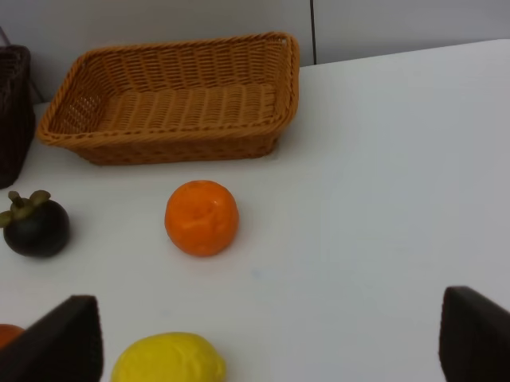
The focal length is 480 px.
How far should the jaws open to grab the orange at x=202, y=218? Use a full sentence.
The span of the orange at x=202, y=218 from edge to edge is 6.9 cm.
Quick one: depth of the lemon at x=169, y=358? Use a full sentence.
The lemon at x=169, y=358 is at a depth of 34.5 cm.
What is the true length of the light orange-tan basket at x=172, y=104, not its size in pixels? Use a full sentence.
The longest measurement of the light orange-tan basket at x=172, y=104 is around 28.6 cm.
